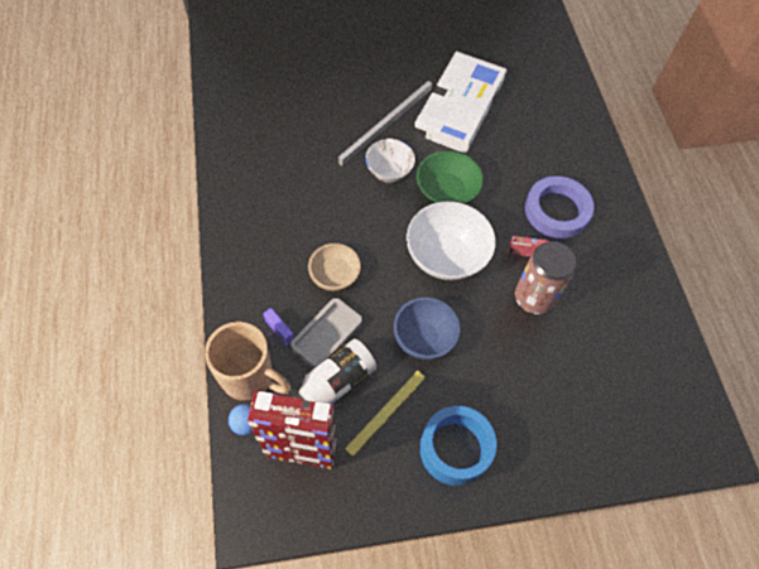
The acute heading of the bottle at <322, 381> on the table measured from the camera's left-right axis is 40°.
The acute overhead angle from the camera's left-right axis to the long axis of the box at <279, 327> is 49°.
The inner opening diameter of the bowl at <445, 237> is 0.14m.
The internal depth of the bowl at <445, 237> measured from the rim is 0.05m.
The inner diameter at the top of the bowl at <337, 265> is 0.08m.
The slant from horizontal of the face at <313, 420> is 0°.
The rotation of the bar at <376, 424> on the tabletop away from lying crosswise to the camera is 48°.
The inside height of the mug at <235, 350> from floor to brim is 0.10m.
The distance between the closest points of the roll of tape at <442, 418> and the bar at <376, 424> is 0.05m.
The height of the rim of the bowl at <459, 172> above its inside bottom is 0.03m.
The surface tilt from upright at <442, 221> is 39°.
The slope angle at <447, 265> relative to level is 0°.
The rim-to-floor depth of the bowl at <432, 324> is 0.03m.
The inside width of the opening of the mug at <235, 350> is 0.08m.
